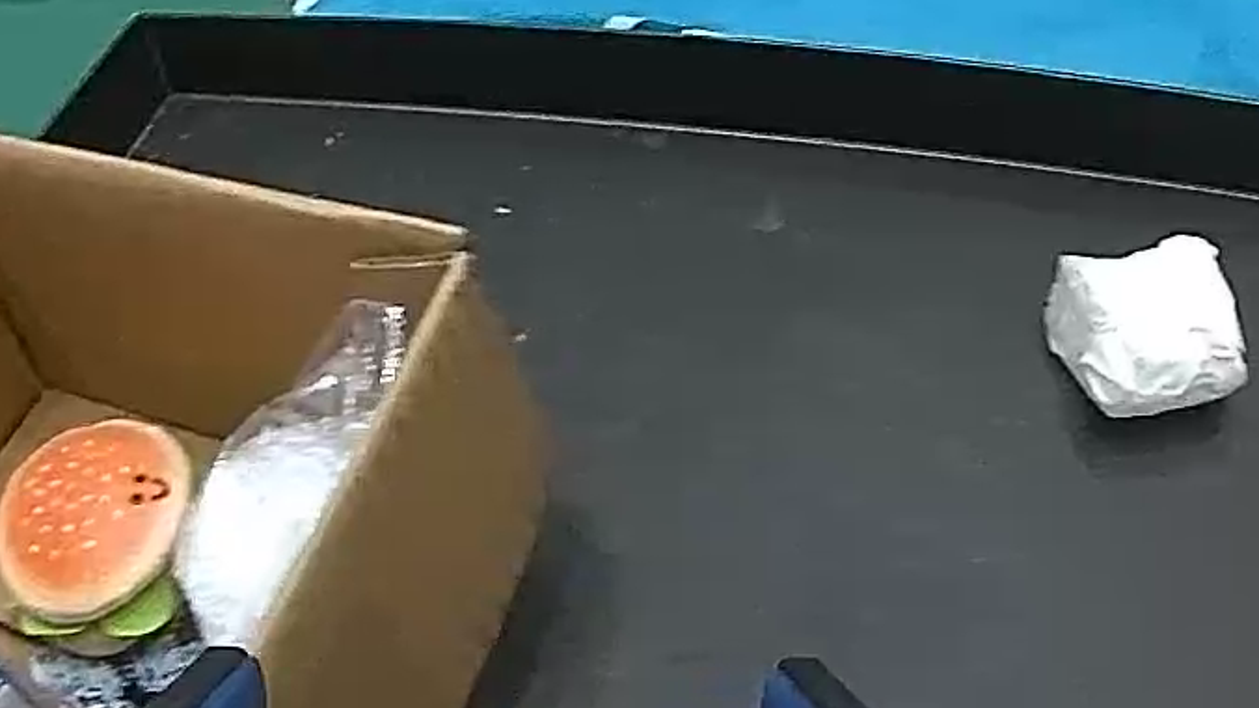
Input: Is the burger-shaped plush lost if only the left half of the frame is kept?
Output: No
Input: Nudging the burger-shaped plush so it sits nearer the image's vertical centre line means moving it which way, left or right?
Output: Right
